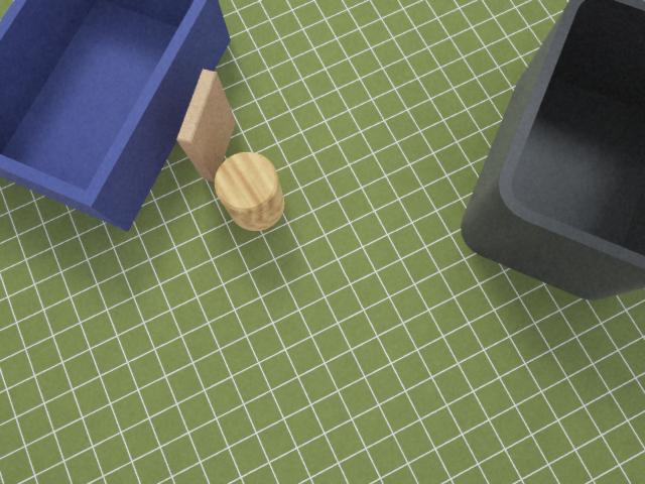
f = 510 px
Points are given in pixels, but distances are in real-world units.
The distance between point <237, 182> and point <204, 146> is 2.8 cm.
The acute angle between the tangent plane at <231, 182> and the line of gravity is 90 degrees.
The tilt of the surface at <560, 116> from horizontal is 0 degrees.
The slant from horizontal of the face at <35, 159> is 0 degrees.
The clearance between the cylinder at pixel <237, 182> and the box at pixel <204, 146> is 1.2 cm.
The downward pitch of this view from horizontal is 76 degrees.
